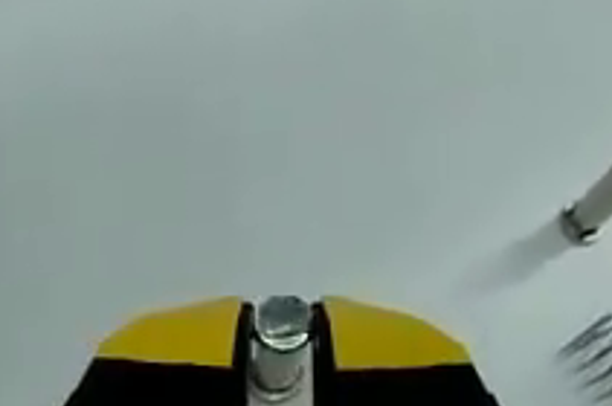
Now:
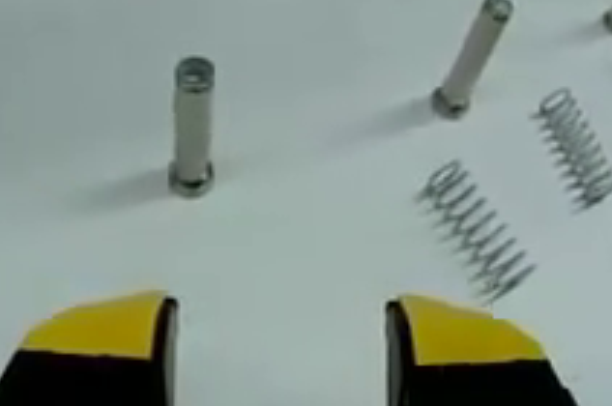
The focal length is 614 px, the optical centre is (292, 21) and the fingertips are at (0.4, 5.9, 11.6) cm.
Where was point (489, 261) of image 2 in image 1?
out of view
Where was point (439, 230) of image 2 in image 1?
[586, 393]
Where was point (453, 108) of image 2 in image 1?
[585, 232]
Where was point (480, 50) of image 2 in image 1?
out of view
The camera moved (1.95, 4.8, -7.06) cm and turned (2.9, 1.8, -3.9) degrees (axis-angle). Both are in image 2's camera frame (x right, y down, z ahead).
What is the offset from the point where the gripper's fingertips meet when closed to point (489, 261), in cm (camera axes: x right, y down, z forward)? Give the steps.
In image 1: out of view, so can't triangulate
Estimated depth ~ 20.1 cm
Right of the camera ~ 7.1 cm
Down from the camera ~ 8.6 cm
Offset = (right, down, depth) - fingertips = (7.1, 8.6, 20.1) - (0.4, 5.9, 11.6) = (6.7, 2.7, 8.5) cm
Between the fingers? no
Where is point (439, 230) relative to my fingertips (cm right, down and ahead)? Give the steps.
In image 1: (586, 393)
Lens distortion: too large to triangulate
Estimated depth ~ 20.9 cm
Right of the camera ~ 5.3 cm
Down from the camera ~ 7.6 cm
Offset = (right, down, depth) - fingertips = (5.3, 7.6, 20.9) - (0.4, 5.9, 11.6) = (4.9, 1.7, 9.3) cm
Between the fingers? no
